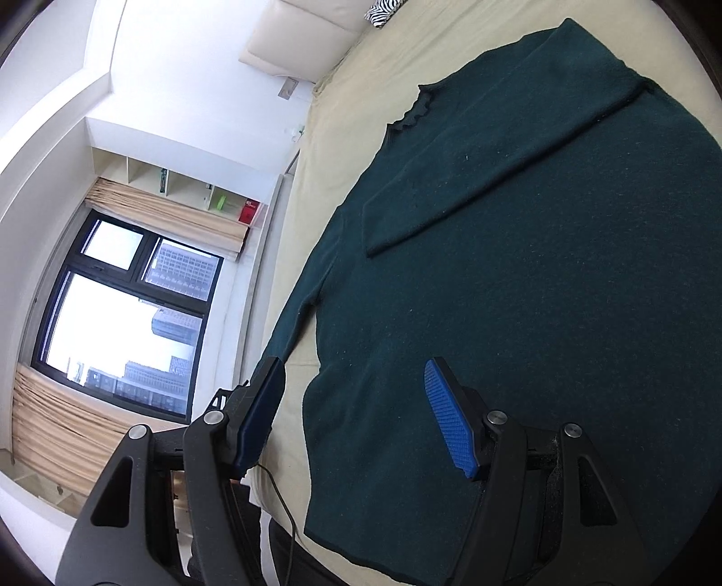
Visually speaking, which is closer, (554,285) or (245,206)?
(554,285)

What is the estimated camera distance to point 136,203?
203.5cm

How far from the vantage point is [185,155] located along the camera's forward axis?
1.771m

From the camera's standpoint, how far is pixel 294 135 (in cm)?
200.1

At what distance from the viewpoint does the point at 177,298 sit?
2293mm

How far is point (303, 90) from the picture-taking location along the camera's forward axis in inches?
65.05

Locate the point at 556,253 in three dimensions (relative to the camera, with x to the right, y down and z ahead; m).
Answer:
(0.155, -0.030, 0.168)

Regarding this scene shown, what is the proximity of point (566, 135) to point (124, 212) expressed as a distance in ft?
10.177

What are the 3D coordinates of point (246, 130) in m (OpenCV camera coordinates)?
(-0.893, -1.373, 1.944)

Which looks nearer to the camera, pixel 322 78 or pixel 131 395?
pixel 322 78

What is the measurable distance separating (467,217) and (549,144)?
4.62 inches

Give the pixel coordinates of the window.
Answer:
(122, 316)

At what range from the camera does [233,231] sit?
8.288ft

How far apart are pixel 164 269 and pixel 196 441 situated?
2895mm

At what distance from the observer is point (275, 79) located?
155.6cm

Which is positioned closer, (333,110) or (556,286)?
(556,286)

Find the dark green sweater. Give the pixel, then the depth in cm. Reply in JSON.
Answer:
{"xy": [542, 293], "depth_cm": 17.4}

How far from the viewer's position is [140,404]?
1.871m

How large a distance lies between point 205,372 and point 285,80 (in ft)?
8.279
